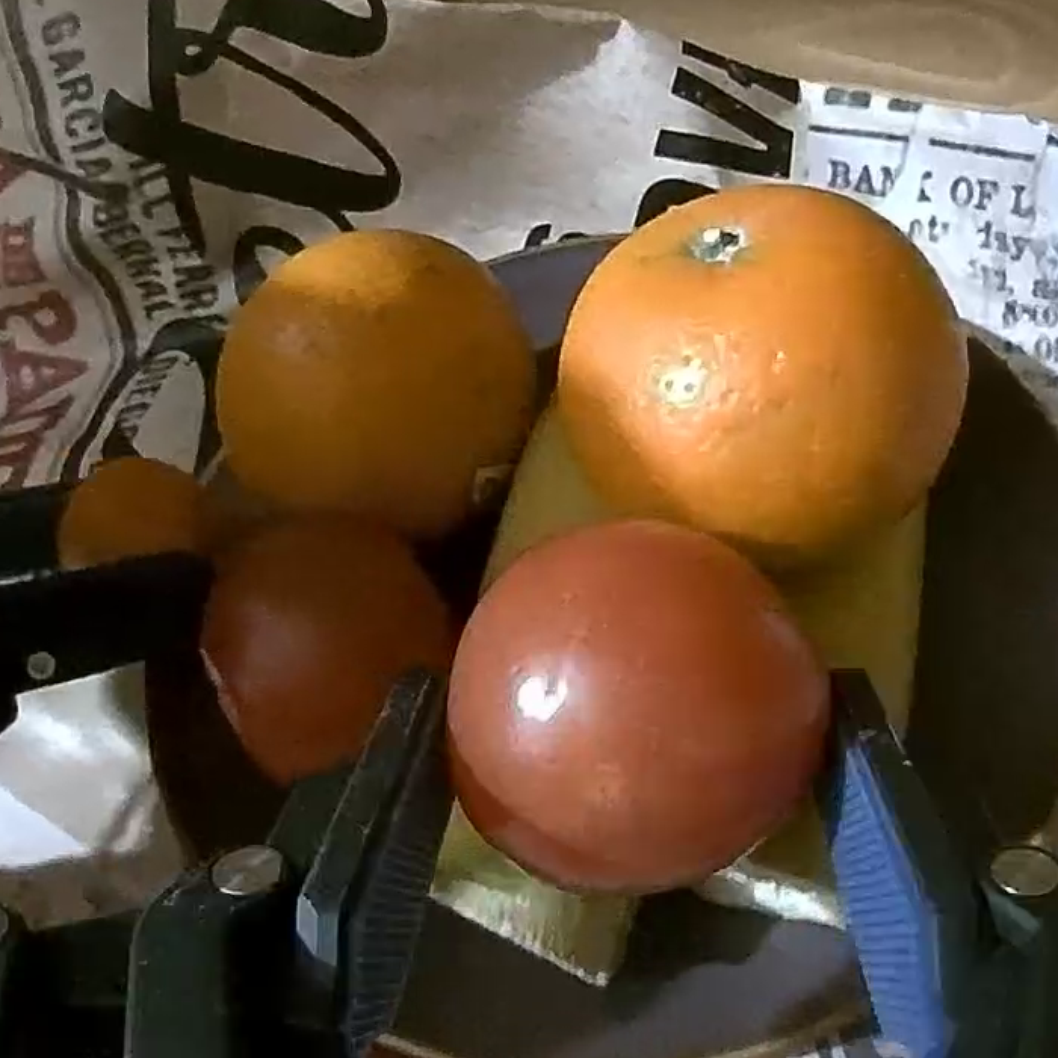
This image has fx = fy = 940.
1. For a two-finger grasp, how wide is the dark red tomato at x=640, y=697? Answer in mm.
43 mm
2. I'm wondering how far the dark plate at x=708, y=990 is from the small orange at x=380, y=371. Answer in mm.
117 mm
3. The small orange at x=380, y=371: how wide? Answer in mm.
62 mm
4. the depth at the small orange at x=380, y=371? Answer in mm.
158 mm
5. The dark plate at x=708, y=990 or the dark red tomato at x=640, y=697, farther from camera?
The dark plate
